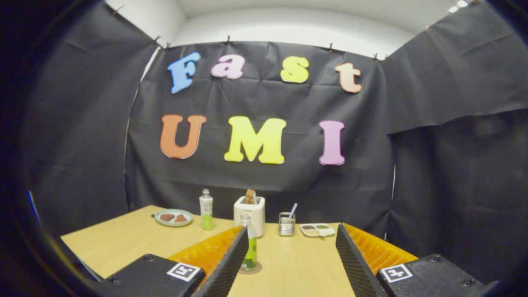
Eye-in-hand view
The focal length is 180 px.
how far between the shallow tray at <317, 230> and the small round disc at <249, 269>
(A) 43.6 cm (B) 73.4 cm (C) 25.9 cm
(A) 43.6 cm
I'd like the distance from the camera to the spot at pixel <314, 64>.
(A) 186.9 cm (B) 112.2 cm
(B) 112.2 cm
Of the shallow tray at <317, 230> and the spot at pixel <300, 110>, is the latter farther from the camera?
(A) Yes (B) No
(A) Yes
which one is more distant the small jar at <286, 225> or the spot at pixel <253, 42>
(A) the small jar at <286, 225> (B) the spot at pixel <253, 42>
(B) the spot at pixel <253, 42>
